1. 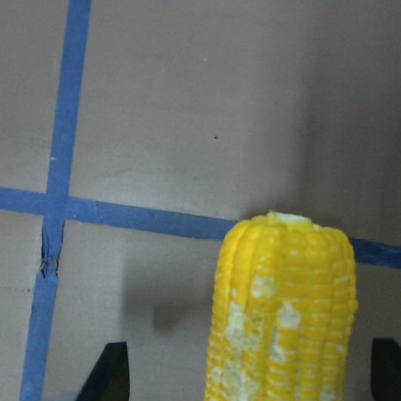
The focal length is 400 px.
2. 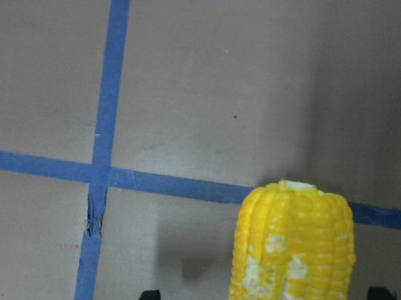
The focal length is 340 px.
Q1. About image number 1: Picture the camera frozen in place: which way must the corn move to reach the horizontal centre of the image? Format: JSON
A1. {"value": "left"}

